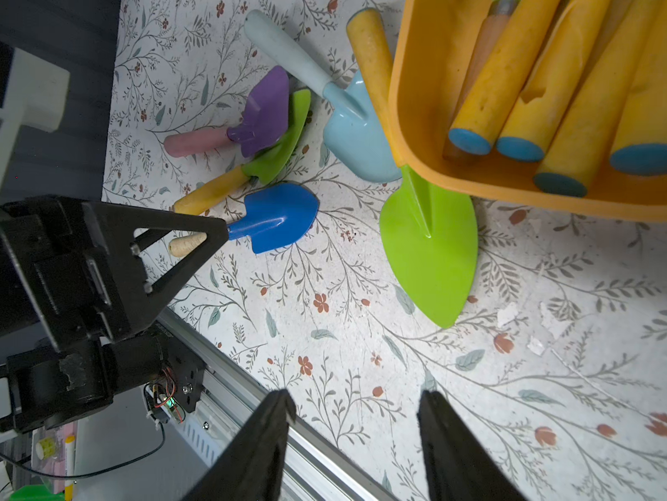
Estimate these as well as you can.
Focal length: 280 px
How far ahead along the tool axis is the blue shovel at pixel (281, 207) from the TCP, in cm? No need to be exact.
around 21 centimetres
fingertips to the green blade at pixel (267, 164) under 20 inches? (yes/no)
yes
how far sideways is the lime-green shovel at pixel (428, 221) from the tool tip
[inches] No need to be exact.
right 2 inches
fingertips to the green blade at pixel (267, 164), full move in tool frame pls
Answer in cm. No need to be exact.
left 10 centimetres, up 3 centimetres and forward 23 centimetres
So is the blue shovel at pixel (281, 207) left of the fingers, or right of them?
left
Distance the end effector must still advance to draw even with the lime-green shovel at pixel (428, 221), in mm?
around 139 millimetres
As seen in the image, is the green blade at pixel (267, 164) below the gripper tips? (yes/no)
no
